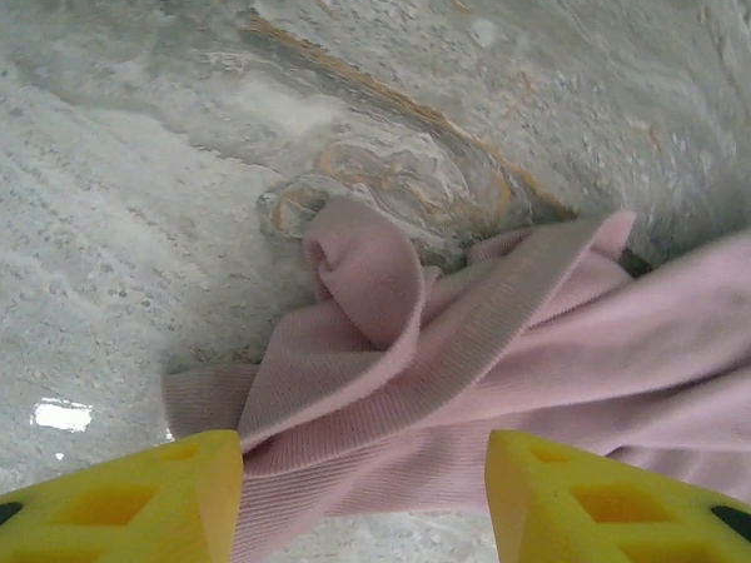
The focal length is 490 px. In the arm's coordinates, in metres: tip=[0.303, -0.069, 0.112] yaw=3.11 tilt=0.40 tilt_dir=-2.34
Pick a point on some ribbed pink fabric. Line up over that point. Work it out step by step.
Ribbed pink fabric: pixel (371, 404)
Spot straight below the gripper: (302, 345)
Gap right in the picture ~ 0.020 m
Gap up in the picture ~ -0.016 m
Picture right, in the arm's axes = (cos(yaw), sin(yaw)) = (cos(3.11), sin(3.11)) = (-1.000, 0.032)
Picture up, in the arm's axes = (-sin(yaw), cos(yaw)) = (-0.032, -1.000)
Move = gap right * picture right + gap up * picture up = 0.020 * (-1.000, 0.032) + (-0.016) * (-0.032, -1.000) = (-0.019, 0.017) m
Target = tip + move = (0.303, -0.069) + (-0.019, 0.017) = (0.284, -0.052) m
Length of the move = sqrt((-0.019)**2 + 0.017**2) = 0.025 m
Lined up before the move (within 0.02 m)? 0.025 >= 0.02, so no
